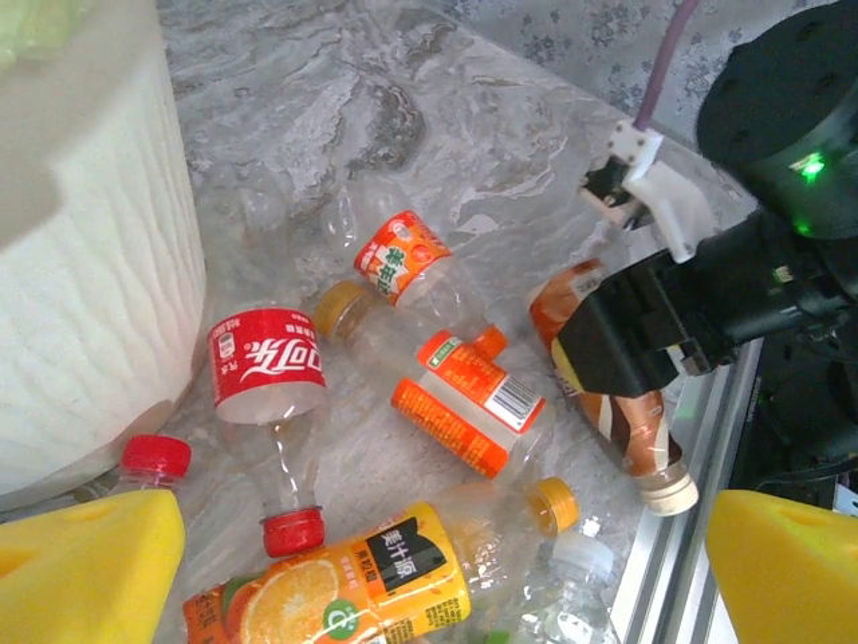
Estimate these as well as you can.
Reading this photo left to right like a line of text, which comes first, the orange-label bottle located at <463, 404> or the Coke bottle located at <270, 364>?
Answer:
the Coke bottle
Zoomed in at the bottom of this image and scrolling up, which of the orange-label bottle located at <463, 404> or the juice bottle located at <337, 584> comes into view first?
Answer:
the juice bottle
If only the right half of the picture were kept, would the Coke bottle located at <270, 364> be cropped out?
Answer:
yes
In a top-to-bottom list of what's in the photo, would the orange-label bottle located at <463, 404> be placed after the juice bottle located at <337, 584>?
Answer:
no
